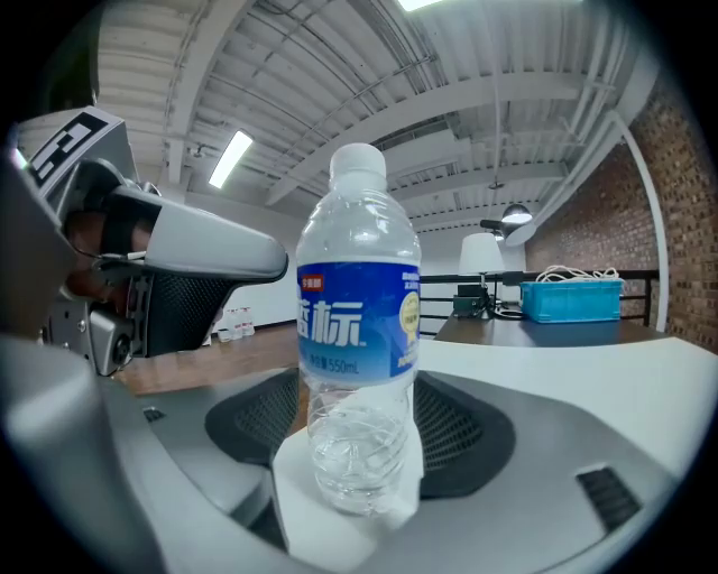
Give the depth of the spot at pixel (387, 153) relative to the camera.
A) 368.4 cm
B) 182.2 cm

B)

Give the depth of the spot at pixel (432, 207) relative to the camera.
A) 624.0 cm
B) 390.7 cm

B)

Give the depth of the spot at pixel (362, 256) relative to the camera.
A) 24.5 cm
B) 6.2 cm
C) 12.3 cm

B)

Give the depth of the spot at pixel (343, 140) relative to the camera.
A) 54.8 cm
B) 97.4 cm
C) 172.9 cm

C)

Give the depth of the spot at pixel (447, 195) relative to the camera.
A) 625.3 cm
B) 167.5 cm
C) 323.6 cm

C)

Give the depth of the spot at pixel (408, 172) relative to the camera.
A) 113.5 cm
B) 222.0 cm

B)

